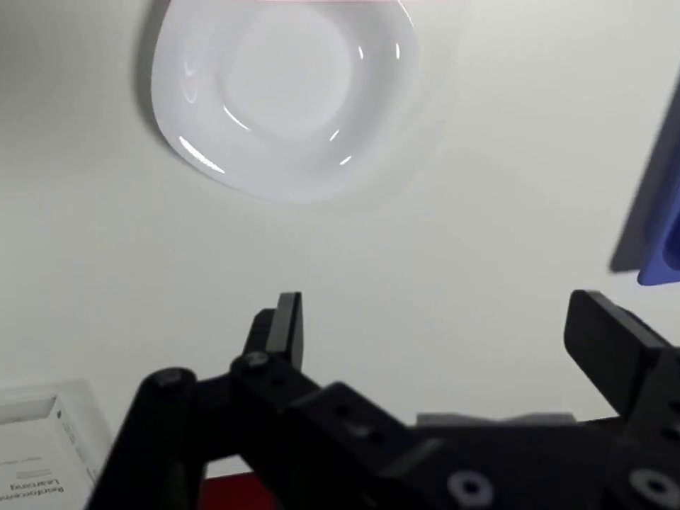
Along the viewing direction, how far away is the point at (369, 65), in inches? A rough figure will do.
Roughly 17 inches.

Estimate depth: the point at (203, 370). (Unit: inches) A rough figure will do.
About 25 inches from the camera.

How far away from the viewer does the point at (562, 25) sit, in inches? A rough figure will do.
That's 18 inches.

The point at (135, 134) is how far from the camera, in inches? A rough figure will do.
17 inches or so.

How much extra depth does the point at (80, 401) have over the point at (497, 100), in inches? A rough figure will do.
6 inches, approximately.

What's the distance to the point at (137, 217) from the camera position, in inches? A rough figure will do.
19 inches from the camera.

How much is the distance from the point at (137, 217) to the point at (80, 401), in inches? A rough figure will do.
~12 inches

